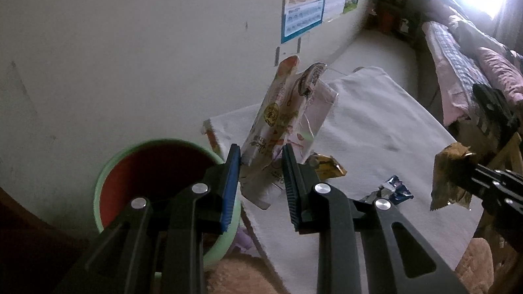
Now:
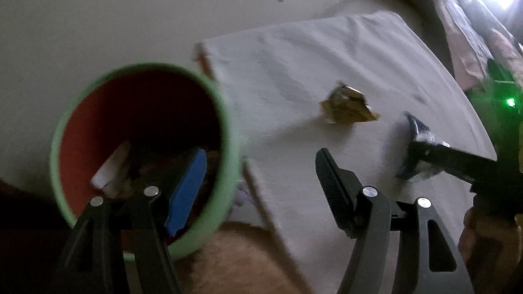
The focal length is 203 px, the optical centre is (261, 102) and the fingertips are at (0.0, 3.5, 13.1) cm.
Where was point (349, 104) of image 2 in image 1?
[321, 166]
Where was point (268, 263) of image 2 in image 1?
[262, 279]
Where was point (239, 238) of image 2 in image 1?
[241, 263]
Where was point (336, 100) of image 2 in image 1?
[311, 163]
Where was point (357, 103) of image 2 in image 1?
[327, 165]
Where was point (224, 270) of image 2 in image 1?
[229, 283]
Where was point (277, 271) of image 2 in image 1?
[267, 284]
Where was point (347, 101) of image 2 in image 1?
[319, 164]
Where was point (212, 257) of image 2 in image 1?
[221, 275]
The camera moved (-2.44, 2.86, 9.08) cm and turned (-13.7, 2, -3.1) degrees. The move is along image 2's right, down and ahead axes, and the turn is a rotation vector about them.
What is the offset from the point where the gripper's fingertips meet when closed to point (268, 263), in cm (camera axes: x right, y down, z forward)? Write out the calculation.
Match in image 1: (262, 279)
Lens distortion: too large to triangulate
Depth by eye ≈ 13.8 cm
Right of the camera ≈ 0.7 cm
Down from the camera ≈ 14.3 cm
Offset = (right, down, depth) - fingertips = (0.7, 14.3, 13.8) - (0.0, 3.5, 13.1) = (0.7, 10.8, 0.7) cm
Between the fingers? no
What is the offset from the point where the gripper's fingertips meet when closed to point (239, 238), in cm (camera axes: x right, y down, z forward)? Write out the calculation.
Match in image 1: (241, 263)
Lens distortion: too large to triangulate
Depth by eye ≈ 15.6 cm
Right of the camera ≈ -2.0 cm
Down from the camera ≈ 12.6 cm
Offset = (right, down, depth) - fingertips = (-2.0, 12.6, 15.6) - (0.0, 3.5, 13.1) = (-2.0, 9.1, 2.5) cm
Between the fingers? no
